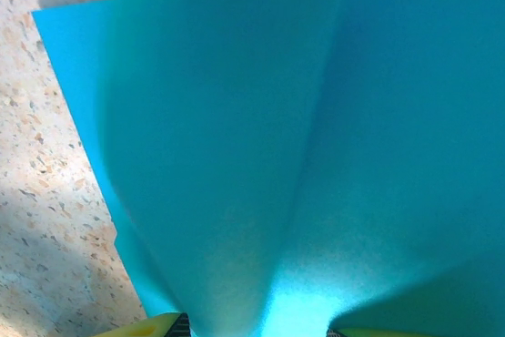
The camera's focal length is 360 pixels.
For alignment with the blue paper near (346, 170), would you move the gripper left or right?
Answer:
Right.
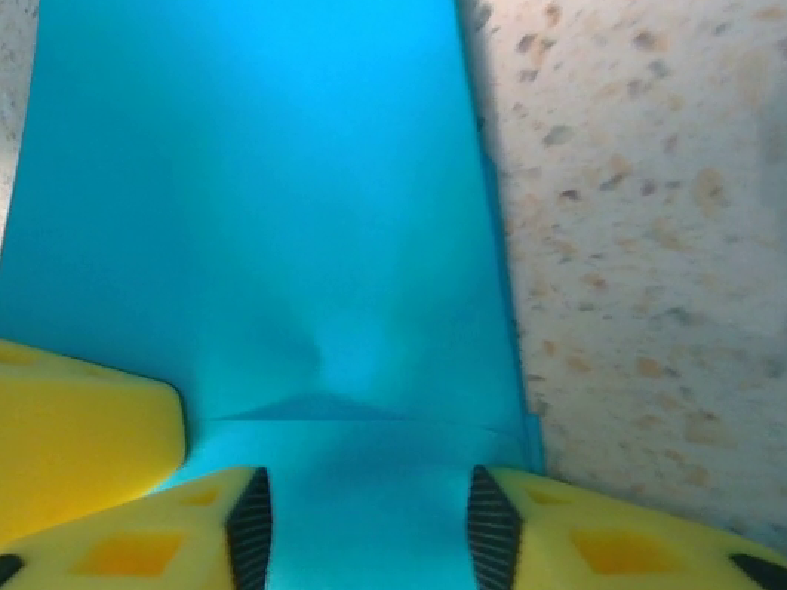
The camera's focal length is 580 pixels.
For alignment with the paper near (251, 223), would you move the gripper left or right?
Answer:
Left.
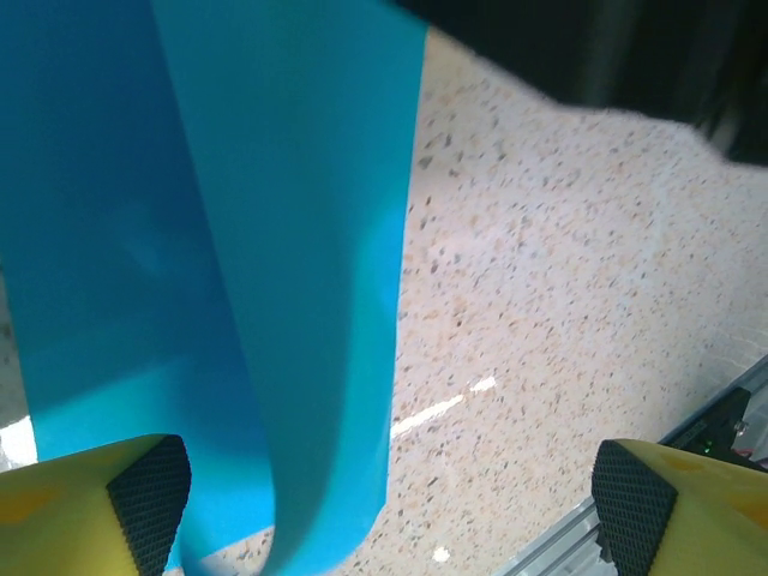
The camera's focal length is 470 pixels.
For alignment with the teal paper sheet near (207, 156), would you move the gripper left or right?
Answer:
Left.
